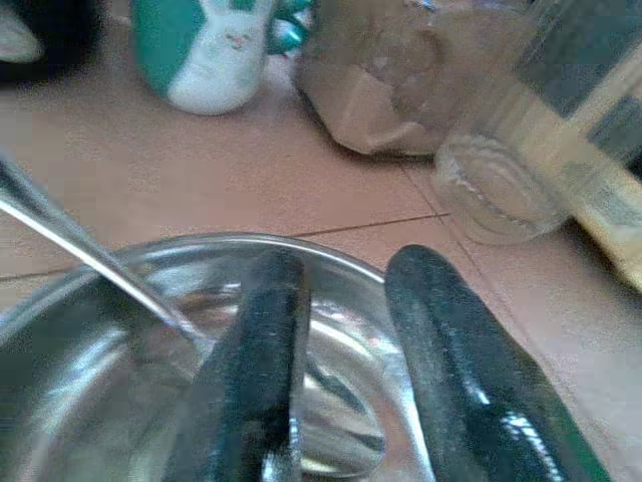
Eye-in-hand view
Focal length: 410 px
Which lies at a shorter distance from the camera: the steel bowl seen at x=91, y=302 or the spot at x=564, y=109?
Answer:
the steel bowl seen at x=91, y=302
Which lies at the greater depth: the spot at x=75, y=360 or the spot at x=479, y=344?
Answer:
the spot at x=75, y=360
Check whether the distance from the camera to the spot at x=390, y=411 is below 7 cm. (Y/N)
Answer:
N
